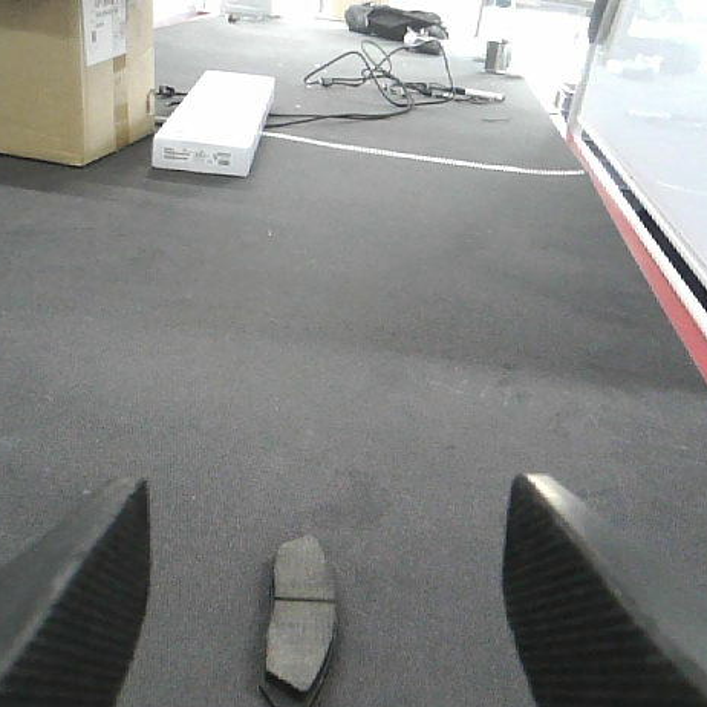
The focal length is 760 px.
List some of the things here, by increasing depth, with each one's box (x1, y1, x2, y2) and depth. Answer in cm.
1. white box: [152, 70, 275, 176], 115.3 cm
2. black cable: [156, 40, 490, 129], 236.7 cm

